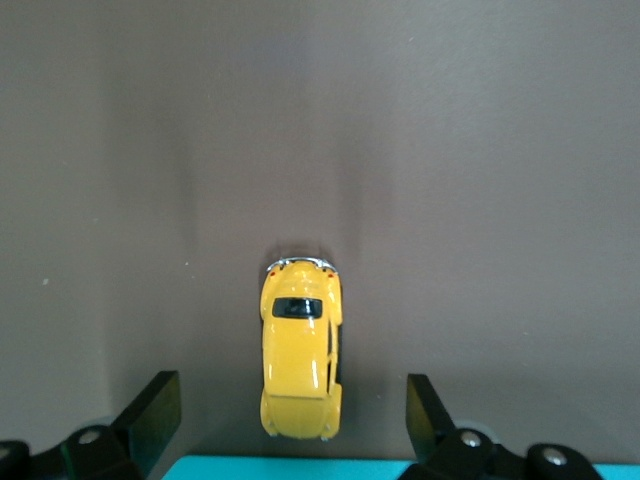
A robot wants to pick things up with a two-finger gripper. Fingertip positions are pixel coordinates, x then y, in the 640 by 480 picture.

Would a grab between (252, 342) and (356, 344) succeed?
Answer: Yes

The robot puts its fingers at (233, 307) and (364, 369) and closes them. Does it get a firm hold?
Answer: Yes

